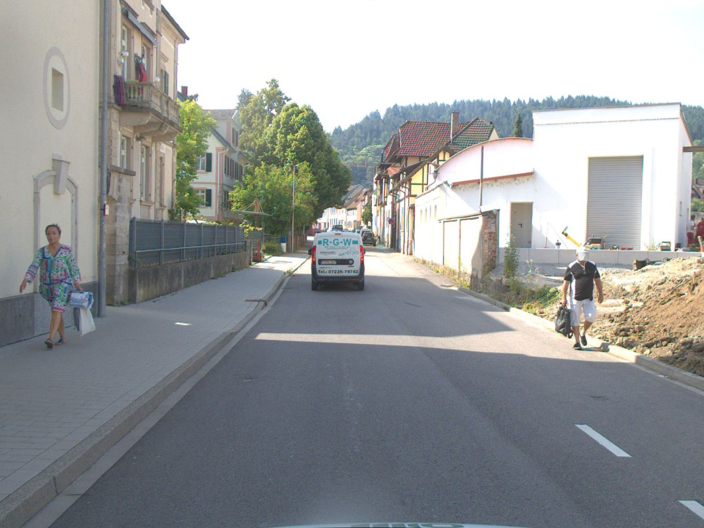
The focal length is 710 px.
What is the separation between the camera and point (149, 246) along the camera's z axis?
17577 mm

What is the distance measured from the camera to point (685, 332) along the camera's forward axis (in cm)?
1155

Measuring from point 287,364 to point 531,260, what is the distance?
15.2 meters

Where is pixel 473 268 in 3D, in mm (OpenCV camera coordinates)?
(4362, 153, 25475)

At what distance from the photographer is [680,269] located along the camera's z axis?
18.5 meters

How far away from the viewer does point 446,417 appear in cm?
674

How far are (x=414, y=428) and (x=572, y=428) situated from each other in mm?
1474

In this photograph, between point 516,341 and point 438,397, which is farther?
point 516,341

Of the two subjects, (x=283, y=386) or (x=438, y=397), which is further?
(x=283, y=386)

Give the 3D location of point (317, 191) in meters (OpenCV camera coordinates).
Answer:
(-3.28, -6.59, 68.13)

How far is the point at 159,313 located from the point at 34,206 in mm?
4744

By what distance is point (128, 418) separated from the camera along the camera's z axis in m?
6.27

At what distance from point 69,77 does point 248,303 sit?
7686mm

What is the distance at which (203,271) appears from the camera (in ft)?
76.4

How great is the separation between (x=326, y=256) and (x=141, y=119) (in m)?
7.68

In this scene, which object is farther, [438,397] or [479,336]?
[479,336]

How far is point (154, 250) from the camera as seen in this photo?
711 inches

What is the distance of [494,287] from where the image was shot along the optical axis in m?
21.5

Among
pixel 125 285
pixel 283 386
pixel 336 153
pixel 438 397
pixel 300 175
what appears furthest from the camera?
pixel 336 153

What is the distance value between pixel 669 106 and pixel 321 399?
2675 cm

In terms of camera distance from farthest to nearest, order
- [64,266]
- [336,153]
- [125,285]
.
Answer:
[336,153] > [125,285] > [64,266]

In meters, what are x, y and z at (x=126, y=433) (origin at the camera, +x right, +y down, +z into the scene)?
(-1.87, 1.34, 5.96)

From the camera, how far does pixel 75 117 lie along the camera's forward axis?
12.2 m
